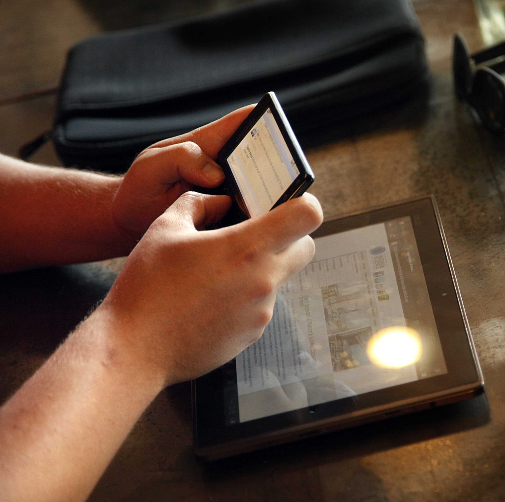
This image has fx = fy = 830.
### What's the actual width across the smartphone at (263, 163)? Tell me briefly.
For the smartphone at (263, 163), the width is 60 millimeters.

### How wide does the tablet at (348, 338) measure? Tell me briefly.
The tablet at (348, 338) is roughly 106 millimeters across.

### Please tell me how long the tablet at (348, 338) is. Tell me briefly.
The longest visible dimension of the tablet at (348, 338) is 194 millimeters.

### How far off is the sunglasses lens at (461, 67) from whoever took this picture? Tell me briefly.
From where the picture was taken, the sunglasses lens at (461, 67) is about 675 millimeters away.

